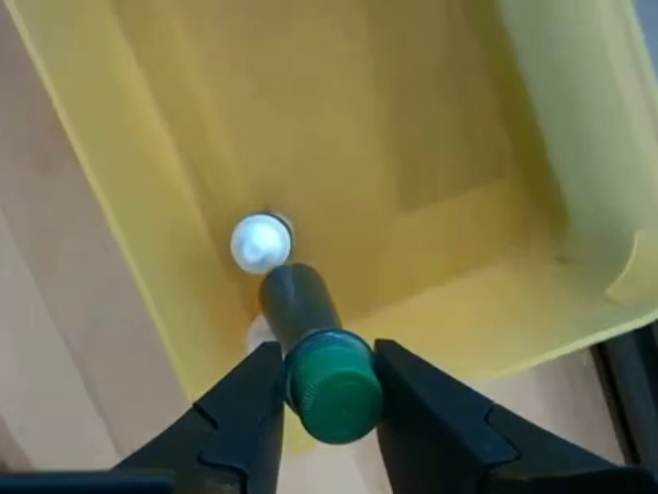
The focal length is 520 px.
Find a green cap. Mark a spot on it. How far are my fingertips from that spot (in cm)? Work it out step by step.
Where the fingertips would meet: pixel (337, 372), depth ≈ 10.9 cm
Green cap: pixel (335, 392), depth ≈ 9.1 cm
Ahead = object depth - fingertip depth = 9.1 - 10.9 = -1.8 cm
Right of the fingertips ≈ -0.2 cm
Down from the fingertips ≈ 0.1 cm
Straight-line distance = sqrt(ahead^2 + right^2 + down^2) = sqrt((-1.8)^2 + (-0.2)^2 + 0.1^2) = 1.8 cm
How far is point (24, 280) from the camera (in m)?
0.193
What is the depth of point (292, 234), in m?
0.182
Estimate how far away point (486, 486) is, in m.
0.061
